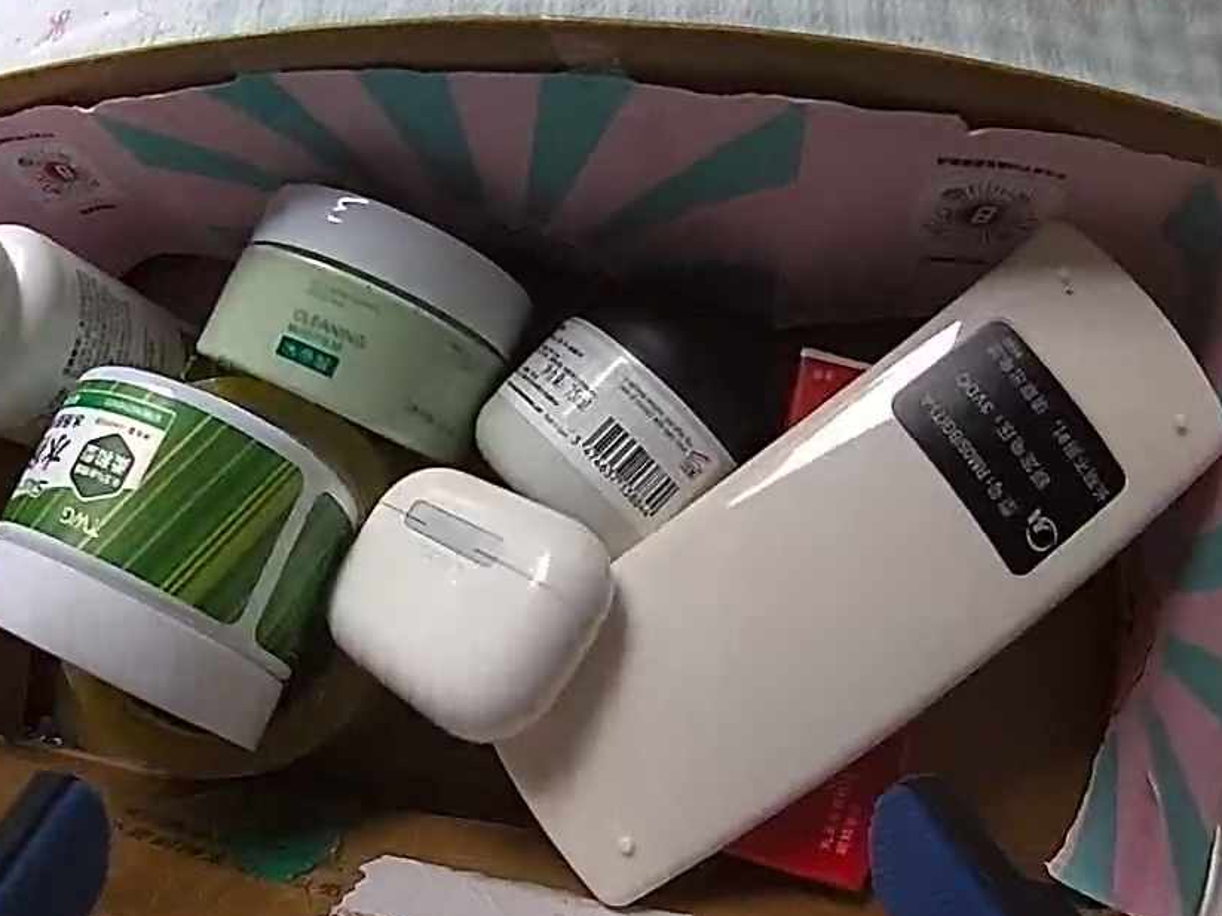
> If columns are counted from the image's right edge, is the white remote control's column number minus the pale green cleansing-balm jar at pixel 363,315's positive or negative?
negative
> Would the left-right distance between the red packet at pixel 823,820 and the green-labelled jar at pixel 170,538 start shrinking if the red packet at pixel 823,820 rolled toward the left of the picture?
yes
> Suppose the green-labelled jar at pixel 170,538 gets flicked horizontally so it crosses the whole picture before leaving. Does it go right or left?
right
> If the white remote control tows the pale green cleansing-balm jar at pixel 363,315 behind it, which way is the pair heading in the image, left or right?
right
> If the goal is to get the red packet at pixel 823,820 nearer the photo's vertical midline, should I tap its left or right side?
right
